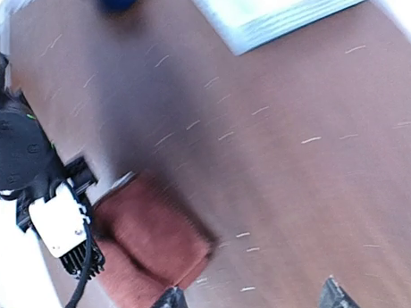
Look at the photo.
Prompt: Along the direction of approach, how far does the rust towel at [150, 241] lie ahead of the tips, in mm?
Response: 198 mm.

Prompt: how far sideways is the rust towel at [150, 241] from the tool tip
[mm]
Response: Left by 119 mm.

